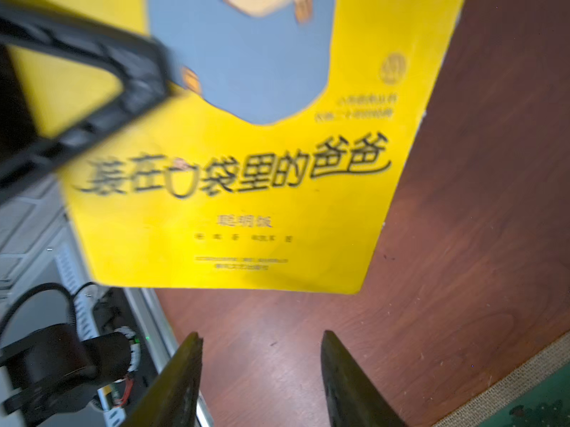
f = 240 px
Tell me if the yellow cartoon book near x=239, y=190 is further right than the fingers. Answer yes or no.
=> no
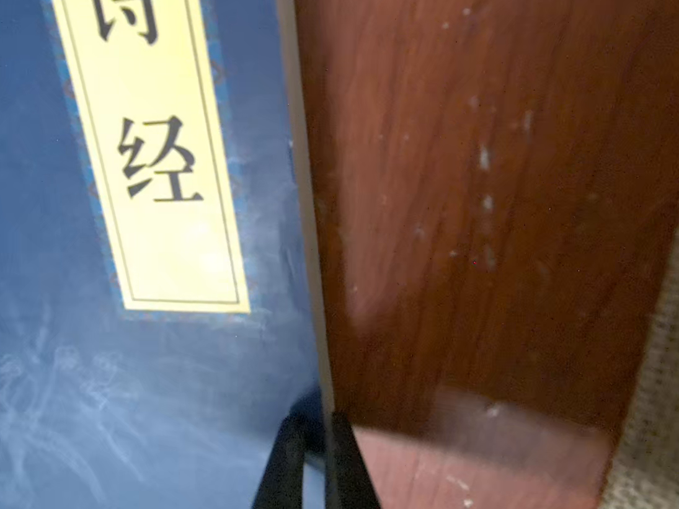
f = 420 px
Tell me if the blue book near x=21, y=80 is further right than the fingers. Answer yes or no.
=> no
